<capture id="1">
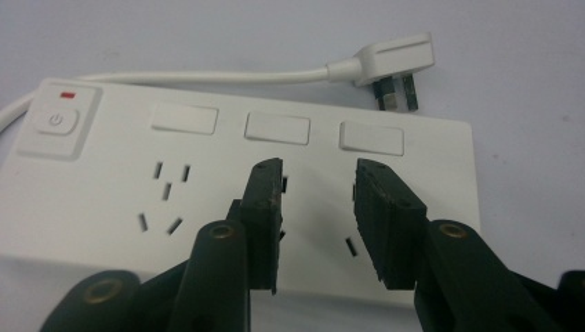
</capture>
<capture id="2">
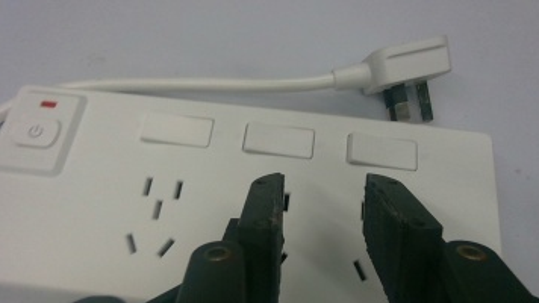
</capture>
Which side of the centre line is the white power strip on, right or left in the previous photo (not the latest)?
left
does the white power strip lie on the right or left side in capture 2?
left
